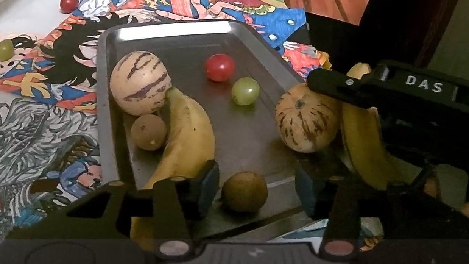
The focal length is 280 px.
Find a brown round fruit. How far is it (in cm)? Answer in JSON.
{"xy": [147, 132], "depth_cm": 18.8}
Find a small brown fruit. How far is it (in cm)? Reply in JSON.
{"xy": [244, 192], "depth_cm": 16.4}
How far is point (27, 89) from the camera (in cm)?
20.5
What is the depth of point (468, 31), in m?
0.589
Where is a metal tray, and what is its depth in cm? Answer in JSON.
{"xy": [241, 133], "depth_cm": 23.9}
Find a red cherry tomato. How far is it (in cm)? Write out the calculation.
Pixel: (220, 67)
Opposite edges: (204, 68), (235, 68)
Apparent size = 235 - 204 = 31 px
Real size: about 3.1 cm
Distance from the camera = focal length * real size / apparent size = 280 * 3.1 / 31 = 28.0 cm
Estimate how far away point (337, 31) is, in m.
0.948
